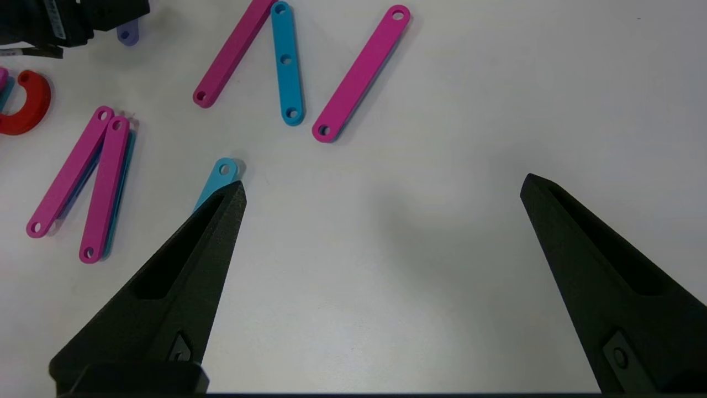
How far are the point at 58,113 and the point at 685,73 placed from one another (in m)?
0.532

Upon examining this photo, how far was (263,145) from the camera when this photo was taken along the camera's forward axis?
0.300m

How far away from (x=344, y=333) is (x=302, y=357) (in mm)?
36

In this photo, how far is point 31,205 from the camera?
32.7 centimetres

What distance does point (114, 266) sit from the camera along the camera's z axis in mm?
300

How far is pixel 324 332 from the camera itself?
260mm

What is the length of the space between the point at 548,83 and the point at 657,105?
0.075 m

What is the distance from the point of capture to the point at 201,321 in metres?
0.086

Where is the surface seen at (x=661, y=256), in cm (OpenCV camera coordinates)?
(20.1, 3.5, 23.5)

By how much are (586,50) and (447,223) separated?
0.171 metres

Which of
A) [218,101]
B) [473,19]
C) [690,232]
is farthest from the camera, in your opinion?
[218,101]

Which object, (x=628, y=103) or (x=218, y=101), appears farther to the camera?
(x=218, y=101)

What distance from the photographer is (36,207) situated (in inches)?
12.84

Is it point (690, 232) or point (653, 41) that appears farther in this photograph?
point (653, 41)

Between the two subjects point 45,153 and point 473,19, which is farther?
point 45,153

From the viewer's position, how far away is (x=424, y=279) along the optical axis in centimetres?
25.6

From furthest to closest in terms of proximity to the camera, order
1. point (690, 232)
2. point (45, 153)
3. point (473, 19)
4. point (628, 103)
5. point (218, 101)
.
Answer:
1. point (45, 153)
2. point (218, 101)
3. point (473, 19)
4. point (628, 103)
5. point (690, 232)

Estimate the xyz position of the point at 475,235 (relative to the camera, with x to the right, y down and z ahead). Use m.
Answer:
(0.085, 0.022, 0.256)

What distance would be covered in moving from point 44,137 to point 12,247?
105 millimetres

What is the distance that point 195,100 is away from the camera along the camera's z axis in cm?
31.1

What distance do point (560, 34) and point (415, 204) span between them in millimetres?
175

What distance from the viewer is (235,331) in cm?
27.1

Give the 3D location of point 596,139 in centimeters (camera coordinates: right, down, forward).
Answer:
(17.3, -4.6, 25.7)
